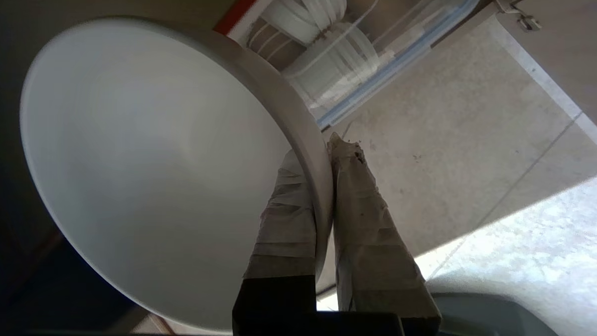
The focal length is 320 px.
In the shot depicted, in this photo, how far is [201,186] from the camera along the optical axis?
0.501 ft

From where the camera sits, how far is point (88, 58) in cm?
10.4

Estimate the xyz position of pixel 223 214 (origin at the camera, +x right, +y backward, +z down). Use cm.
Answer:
(-3.5, -15.4, 2.2)

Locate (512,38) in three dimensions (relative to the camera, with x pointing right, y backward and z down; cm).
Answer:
(37.0, -55.9, -22.5)

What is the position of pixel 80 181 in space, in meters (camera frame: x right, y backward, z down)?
(-0.090, -0.131, 0.006)

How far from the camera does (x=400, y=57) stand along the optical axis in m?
0.36

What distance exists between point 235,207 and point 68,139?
0.07m

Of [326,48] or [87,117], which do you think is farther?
[326,48]

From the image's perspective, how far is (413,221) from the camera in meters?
0.71

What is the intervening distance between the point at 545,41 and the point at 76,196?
54.4cm

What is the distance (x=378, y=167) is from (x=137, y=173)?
0.62 metres

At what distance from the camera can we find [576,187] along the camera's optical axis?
1.920ft

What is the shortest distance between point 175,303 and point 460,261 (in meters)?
0.71

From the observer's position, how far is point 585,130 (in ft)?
1.82

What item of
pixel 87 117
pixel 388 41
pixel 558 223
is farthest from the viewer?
pixel 558 223

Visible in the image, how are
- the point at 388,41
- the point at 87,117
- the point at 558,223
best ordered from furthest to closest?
1. the point at 558,223
2. the point at 388,41
3. the point at 87,117

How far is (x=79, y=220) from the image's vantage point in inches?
5.23

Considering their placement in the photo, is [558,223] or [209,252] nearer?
[209,252]

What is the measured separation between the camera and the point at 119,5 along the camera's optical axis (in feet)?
0.77

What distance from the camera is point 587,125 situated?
55.1 centimetres

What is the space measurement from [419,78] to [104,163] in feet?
2.02

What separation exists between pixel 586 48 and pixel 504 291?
0.53 meters
